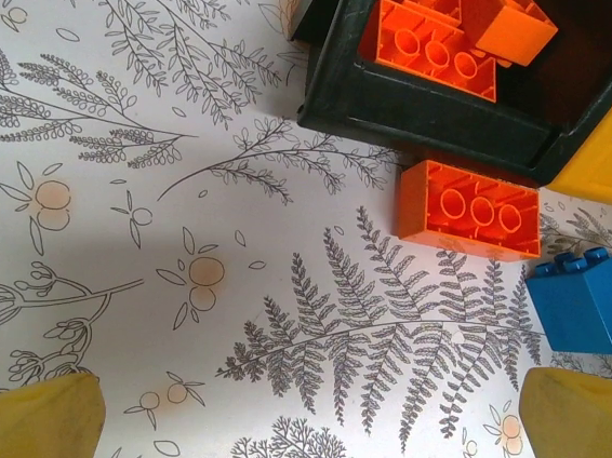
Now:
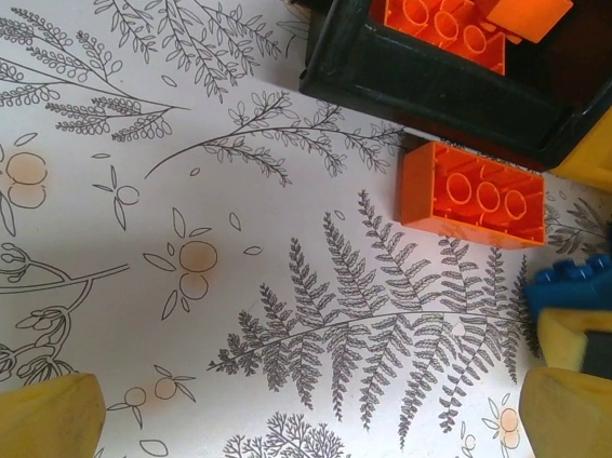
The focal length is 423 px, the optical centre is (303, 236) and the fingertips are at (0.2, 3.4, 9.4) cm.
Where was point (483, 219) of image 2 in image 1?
[478, 232]
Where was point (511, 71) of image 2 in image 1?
[502, 94]
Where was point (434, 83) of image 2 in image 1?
[423, 111]
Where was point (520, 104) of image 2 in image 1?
[508, 126]
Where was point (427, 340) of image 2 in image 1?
[427, 348]
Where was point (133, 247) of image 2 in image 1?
[147, 264]
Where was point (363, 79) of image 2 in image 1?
[356, 111]
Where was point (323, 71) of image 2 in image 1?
[318, 107]
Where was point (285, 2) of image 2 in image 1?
[285, 36]
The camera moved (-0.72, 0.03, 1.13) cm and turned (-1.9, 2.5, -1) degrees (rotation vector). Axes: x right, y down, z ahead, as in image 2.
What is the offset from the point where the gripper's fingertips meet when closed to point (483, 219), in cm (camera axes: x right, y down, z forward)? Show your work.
In image 1: (478, 232)
Lens distortion: small
With the camera's turn undone = (478, 232) rotated by (1.9, -2.5, 1) degrees = (457, 221)
Parallax in x = 457 - 483 = -26 px
Pixels from centre = 457 - 303 = 154 px
Depth = (focal length × move right - pixels from centre × move ahead) / parallax = (423 × (-0.72) - 154 × 1.13) / (-26) = (-304.56 - 174.02) / (-26) = -478.58 / (-26) = 18.4 cm
Right of the camera = (x - centre x) × depth / focal length = (483 - 303) × 18.4 / 423 = 7.8 cm
Down from the camera = (y - centre y) × depth / focal length = (219 - 236) × 18.4 / 423 = -0.7 cm
Offset = (right, down, depth) - fingertips = (7.8, -0.7, 18.4) - (0.2, 3.4, 9.4) = (7.6, -4.1, 9.0) cm
Between the fingers? no
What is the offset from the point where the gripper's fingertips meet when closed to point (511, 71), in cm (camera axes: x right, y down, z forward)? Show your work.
In image 1: (502, 94)
Lens distortion: small
With the camera's turn undone = (502, 94) rotated by (1.9, -2.5, 1) degrees = (485, 84)
Parallax in x = 485 - 511 = -26 px
Pixels from centre = 485 - 303 = 182 px
Depth = (focal length × move right - pixels from centre × move ahead) / parallax = (423 × (-0.72) - 182 × 1.13) / (-26) = (-304.56 - 205.66) / (-26) = -510.22 / (-26) = 19.6 cm
Right of the camera ≈ 9.8 cm
Down from the camera ≈ -7.8 cm
Offset = (right, down, depth) - fingertips = (9.8, -7.8, 19.6) - (0.2, 3.4, 9.4) = (9.6, -11.2, 10.2) cm
Between the fingers? no
